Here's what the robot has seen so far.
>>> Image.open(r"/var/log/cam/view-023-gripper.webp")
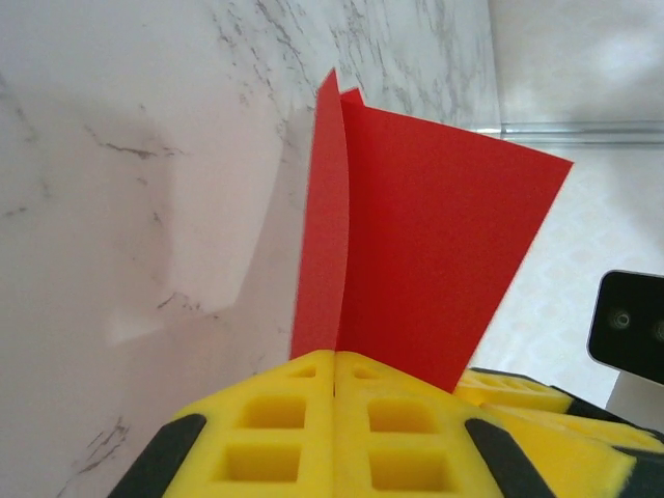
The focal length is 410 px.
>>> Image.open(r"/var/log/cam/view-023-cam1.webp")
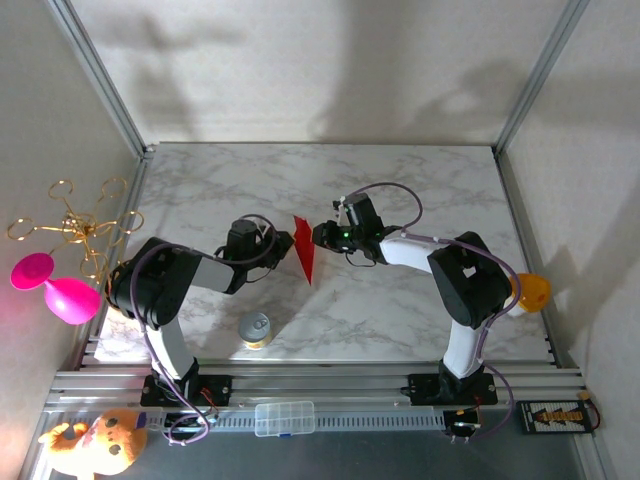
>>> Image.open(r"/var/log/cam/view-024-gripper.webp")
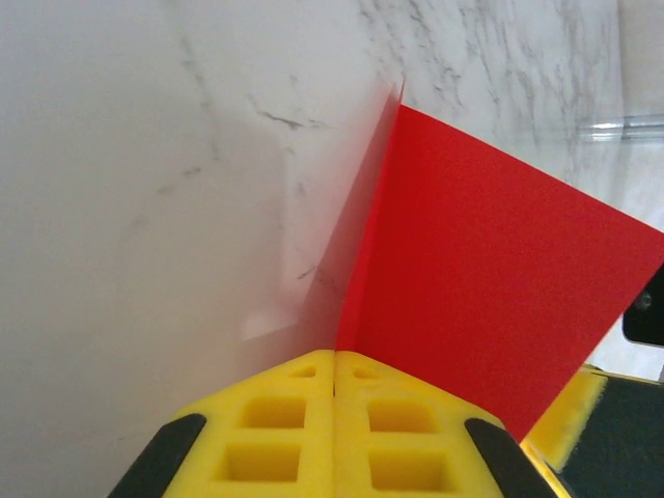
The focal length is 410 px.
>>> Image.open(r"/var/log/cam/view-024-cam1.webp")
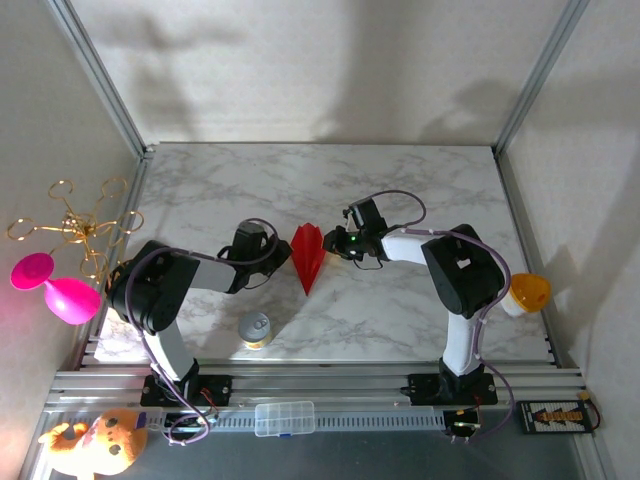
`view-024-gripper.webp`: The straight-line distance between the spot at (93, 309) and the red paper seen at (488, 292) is 0.101 metres.
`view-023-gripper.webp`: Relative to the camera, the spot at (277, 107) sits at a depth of 0.141 metres.
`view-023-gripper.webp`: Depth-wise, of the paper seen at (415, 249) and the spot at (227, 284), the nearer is the paper seen at (415, 249).
